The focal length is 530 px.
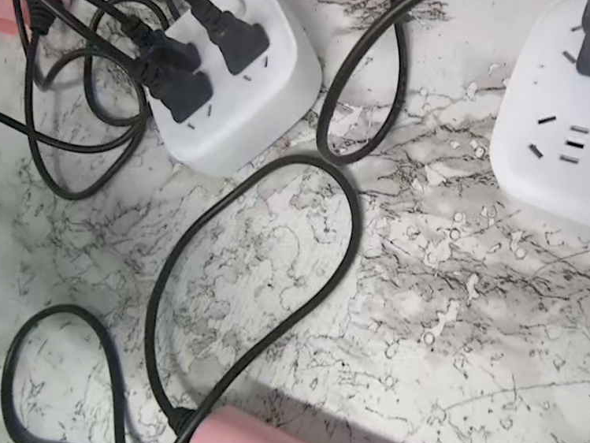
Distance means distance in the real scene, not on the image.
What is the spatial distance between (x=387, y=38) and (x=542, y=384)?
0.19 meters

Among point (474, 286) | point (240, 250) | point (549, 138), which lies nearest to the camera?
point (549, 138)

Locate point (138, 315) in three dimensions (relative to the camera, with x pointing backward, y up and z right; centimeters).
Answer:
(-35.1, -5.2, -8.8)

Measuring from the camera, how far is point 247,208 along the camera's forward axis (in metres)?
0.33

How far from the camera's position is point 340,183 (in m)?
0.28

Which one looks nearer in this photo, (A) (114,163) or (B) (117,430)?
(B) (117,430)

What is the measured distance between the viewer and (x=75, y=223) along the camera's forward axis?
0.41m

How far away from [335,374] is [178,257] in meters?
0.13

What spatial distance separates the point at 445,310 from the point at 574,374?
0.207 feet

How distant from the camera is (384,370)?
0.822 feet

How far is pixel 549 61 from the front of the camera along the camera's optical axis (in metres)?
0.21

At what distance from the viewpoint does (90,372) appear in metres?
0.36

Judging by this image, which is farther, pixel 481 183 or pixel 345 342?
pixel 345 342

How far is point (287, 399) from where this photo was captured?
0.28 metres

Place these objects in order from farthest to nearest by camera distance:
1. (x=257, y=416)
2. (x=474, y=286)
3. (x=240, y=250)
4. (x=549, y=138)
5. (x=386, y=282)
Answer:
1. (x=240, y=250)
2. (x=257, y=416)
3. (x=386, y=282)
4. (x=474, y=286)
5. (x=549, y=138)

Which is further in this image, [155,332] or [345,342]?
[155,332]

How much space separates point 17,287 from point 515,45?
36.3 centimetres

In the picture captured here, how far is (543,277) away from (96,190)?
302 mm

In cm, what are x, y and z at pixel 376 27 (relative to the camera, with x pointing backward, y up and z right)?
(-29.1, 10.1, 4.6)

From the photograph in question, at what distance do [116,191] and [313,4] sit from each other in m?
0.18

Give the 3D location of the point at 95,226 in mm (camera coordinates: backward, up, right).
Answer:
(-394, -3, -125)

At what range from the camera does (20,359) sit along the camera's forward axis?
398mm

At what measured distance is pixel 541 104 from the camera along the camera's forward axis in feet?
0.67
